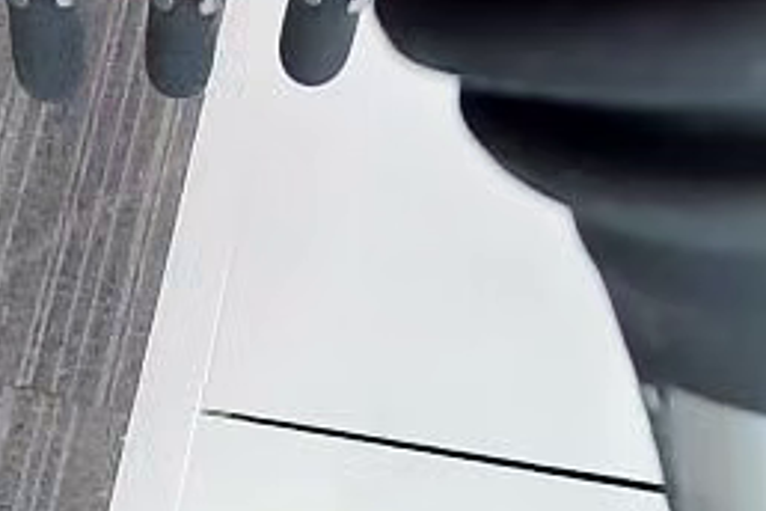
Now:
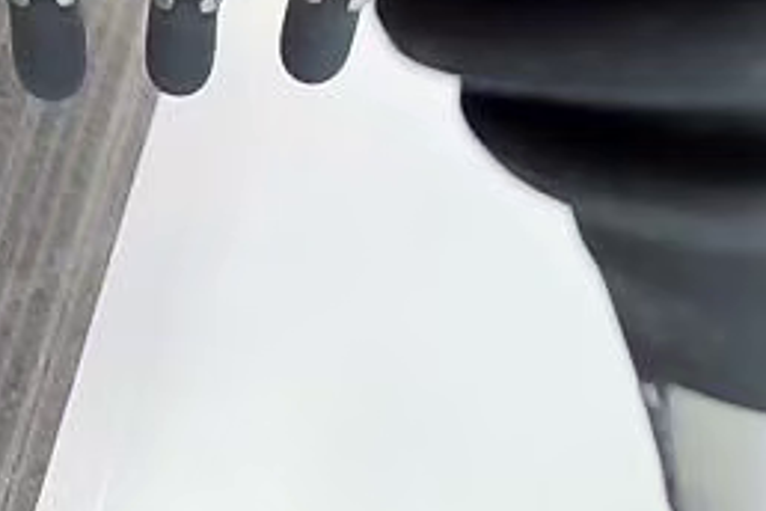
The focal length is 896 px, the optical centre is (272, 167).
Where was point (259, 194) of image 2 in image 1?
[333, 98]
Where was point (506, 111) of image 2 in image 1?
on the gripper
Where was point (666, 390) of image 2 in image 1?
on the gripper
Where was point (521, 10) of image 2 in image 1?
on the gripper
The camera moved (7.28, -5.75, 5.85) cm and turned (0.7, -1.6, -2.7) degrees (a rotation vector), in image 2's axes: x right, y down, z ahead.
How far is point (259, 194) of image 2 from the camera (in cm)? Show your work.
Match in image 1: (333, 98)
Lens distortion: small
Without the rotation = (333, 98) rotated by (-0.7, 1.6, 2.7) degrees = (361, 112)
Parallax in x = 361 − 259 = 102 px
Pixels from centre = 361 − 272 = 89 px
Depth = (focal length × move right − pixels from centre × move ahead) ÷ parallax = (896 × 7.28 − 89 × 5.85) ÷ 102 = (6522.88 − 520.65) ÷ 102 = 6002.23 ÷ 102 = 58.8 cm
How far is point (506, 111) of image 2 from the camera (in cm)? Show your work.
Match in image 1: it moves with the camera, so can't triangulate
Depth by eye ≈ 8.0 cm
